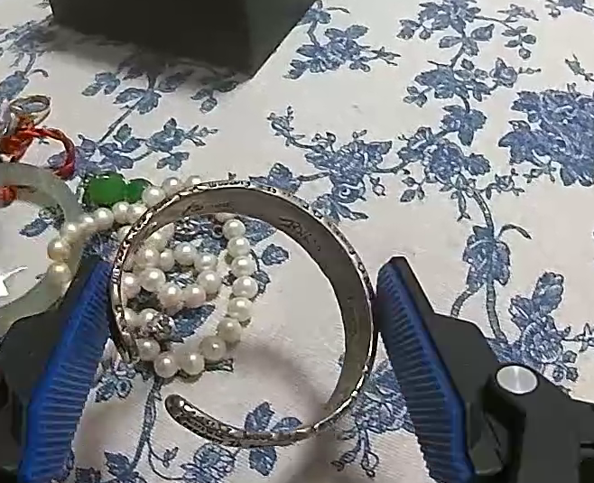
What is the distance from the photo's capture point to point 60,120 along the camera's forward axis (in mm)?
227

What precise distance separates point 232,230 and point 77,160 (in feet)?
0.26

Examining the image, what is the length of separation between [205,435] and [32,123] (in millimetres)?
168

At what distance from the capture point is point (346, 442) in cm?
14.7

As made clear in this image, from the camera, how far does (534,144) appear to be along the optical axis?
0.21 meters

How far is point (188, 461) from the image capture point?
144 millimetres

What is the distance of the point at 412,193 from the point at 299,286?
56 mm

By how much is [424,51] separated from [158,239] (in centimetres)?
16.1

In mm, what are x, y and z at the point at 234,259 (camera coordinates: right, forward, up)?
(-20, 180, -6)

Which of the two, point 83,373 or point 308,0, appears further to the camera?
point 308,0

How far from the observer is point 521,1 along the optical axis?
0.28 m

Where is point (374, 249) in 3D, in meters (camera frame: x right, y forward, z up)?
(0.026, 0.186, -0.003)

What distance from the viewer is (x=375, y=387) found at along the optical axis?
0.16m

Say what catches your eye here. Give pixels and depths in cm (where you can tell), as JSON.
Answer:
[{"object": "silver bangle", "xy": [322, 244]}, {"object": "pearl strand", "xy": [196, 300]}, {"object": "green stone", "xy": [114, 192], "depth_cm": 19.2}, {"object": "ring", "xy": [31, 106]}]

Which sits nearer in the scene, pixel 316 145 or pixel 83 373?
pixel 83 373

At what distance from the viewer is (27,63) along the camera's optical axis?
0.830ft

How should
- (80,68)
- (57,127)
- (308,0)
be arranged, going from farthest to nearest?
(308,0) → (80,68) → (57,127)

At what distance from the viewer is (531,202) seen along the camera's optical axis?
0.646ft
